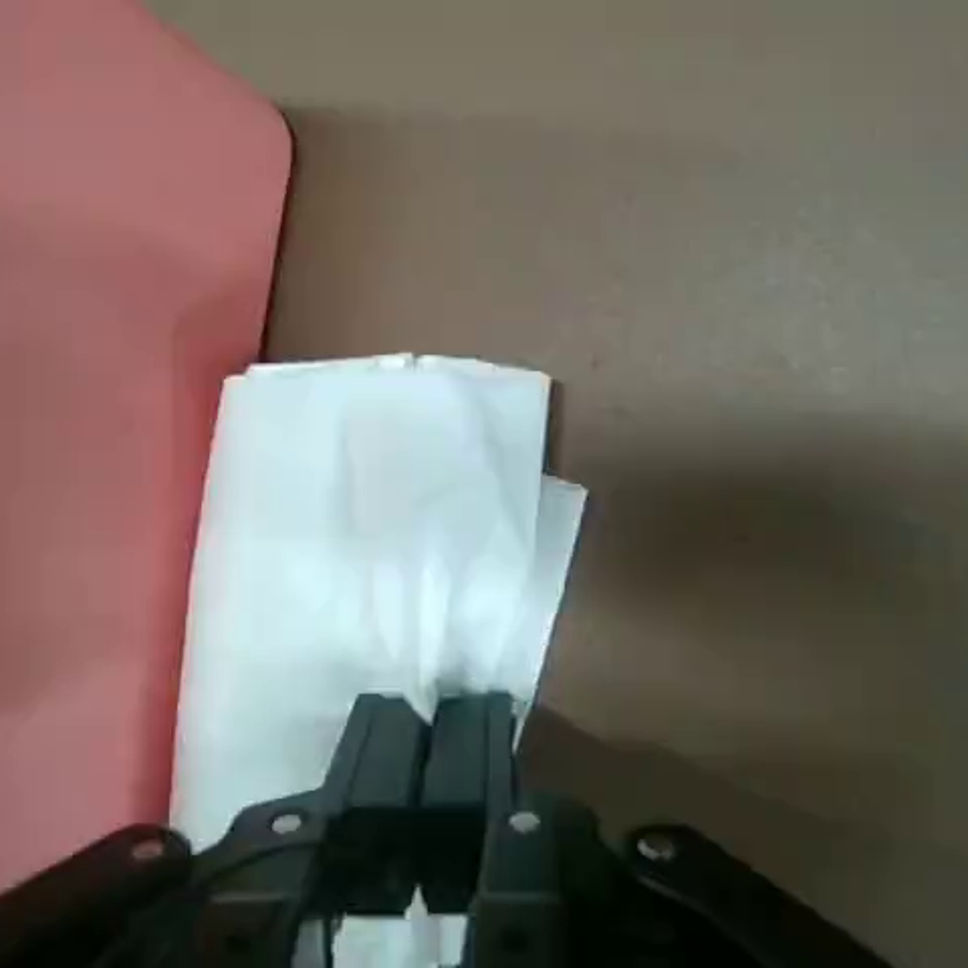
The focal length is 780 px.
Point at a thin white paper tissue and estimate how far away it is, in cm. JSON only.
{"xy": [388, 533], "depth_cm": 16.5}
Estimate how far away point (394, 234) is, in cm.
17.4
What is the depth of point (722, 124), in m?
0.15
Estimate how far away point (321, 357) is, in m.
0.18
